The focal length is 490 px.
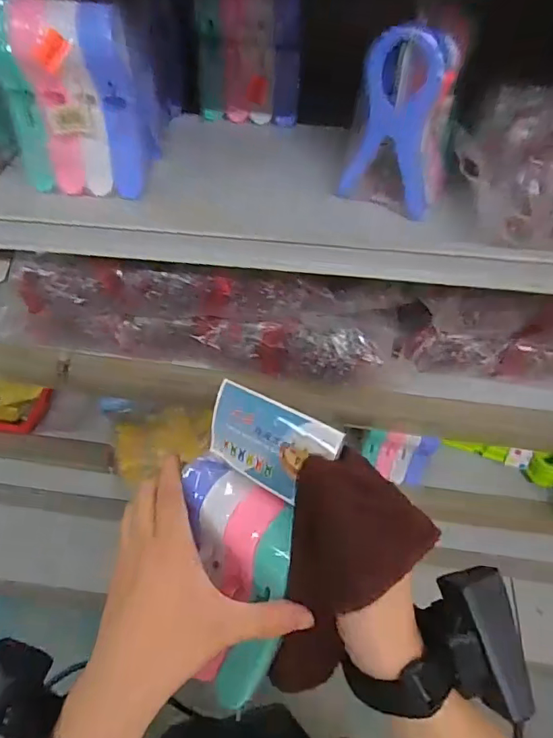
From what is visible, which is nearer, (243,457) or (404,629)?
(404,629)

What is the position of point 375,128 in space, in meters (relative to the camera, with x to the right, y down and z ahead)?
(0.073, -0.179, 0.364)

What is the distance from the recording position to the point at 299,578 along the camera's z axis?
0.894 feet

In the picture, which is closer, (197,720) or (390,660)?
(390,660)

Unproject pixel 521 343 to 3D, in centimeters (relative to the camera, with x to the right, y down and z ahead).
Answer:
(27.6, -2.8, 55.0)

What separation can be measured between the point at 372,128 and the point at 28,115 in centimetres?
26.5

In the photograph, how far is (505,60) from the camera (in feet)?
1.642

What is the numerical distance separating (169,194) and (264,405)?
0.879 feet

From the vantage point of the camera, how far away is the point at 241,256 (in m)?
0.478

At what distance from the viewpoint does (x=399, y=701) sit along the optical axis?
0.829 ft

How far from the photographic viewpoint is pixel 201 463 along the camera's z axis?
0.319 metres

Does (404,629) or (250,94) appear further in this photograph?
(250,94)

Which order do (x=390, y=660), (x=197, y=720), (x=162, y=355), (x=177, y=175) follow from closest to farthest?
1. (x=390, y=660)
2. (x=197, y=720)
3. (x=177, y=175)
4. (x=162, y=355)

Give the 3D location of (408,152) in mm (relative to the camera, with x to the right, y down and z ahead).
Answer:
(99, -162, 367)

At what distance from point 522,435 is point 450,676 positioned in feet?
2.726

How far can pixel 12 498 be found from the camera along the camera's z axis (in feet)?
5.486

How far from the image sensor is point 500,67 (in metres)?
0.506

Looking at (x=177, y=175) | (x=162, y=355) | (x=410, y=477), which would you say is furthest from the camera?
(x=410, y=477)

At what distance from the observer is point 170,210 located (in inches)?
18.38

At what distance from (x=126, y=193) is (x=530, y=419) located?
2.883 feet

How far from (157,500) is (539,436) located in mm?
905

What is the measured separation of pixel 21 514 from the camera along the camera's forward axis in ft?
5.572

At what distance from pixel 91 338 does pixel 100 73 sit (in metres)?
0.325
